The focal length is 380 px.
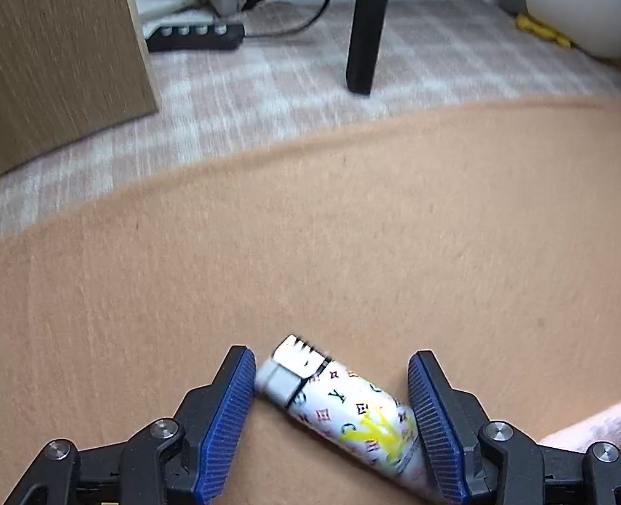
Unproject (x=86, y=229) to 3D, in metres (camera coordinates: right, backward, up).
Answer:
(-0.102, -0.152, 0.011)

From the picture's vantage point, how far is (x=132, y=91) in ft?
0.560

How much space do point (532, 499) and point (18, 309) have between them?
0.193 meters

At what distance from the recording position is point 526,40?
0.241m

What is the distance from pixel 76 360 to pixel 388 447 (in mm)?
118

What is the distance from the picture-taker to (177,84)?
20.0cm

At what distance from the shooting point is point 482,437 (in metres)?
0.074

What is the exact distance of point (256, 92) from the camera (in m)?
0.194

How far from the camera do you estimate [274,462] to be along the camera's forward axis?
0.110 m

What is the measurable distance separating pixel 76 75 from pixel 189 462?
0.181 meters

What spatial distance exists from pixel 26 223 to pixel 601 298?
28.2 cm

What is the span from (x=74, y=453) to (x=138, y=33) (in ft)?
0.585

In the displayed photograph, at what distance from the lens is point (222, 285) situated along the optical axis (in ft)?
0.459

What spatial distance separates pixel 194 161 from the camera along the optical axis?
0.555ft

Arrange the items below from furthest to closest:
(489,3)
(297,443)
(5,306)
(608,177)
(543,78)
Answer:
(489,3)
(543,78)
(608,177)
(5,306)
(297,443)

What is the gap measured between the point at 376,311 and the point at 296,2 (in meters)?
0.240

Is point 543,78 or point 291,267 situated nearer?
point 291,267

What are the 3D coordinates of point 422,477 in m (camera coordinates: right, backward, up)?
(0.033, -0.097, -0.068)

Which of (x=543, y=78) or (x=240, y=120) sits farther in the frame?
(x=543, y=78)

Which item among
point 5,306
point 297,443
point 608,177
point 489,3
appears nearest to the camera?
point 297,443

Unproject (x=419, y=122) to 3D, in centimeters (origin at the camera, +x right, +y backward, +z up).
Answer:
(5.5, -18.1, 6.6)

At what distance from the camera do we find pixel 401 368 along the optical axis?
0.125 m

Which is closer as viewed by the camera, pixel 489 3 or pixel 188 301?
pixel 188 301
